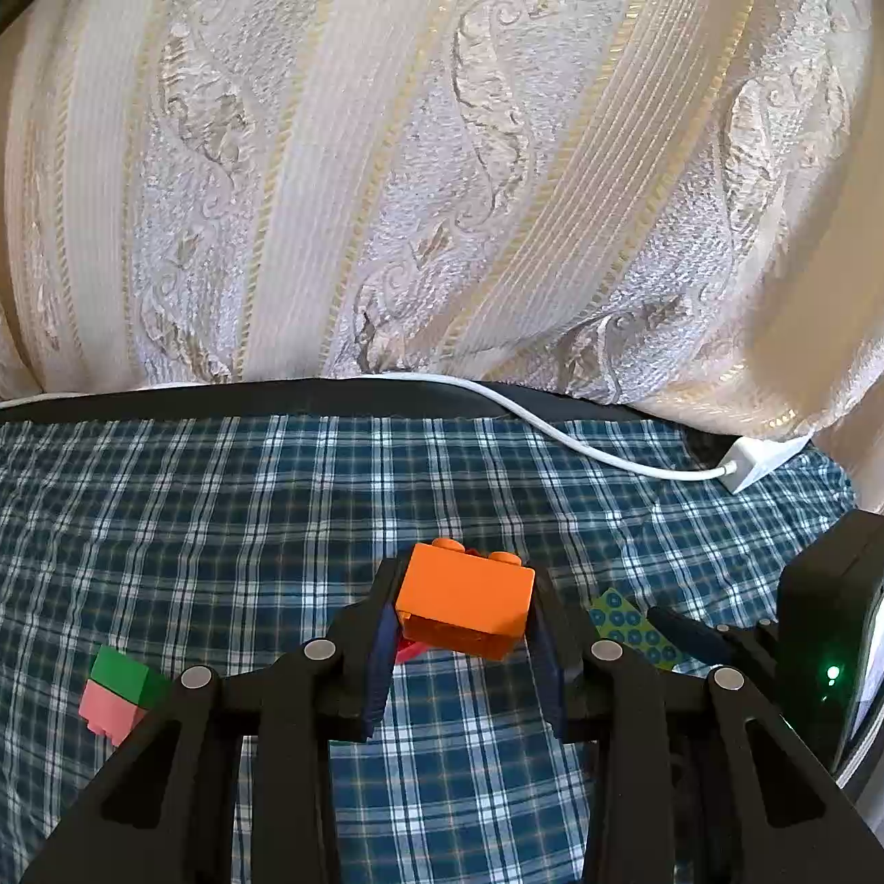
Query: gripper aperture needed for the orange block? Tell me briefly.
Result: The width of the orange block is 0.031 m.
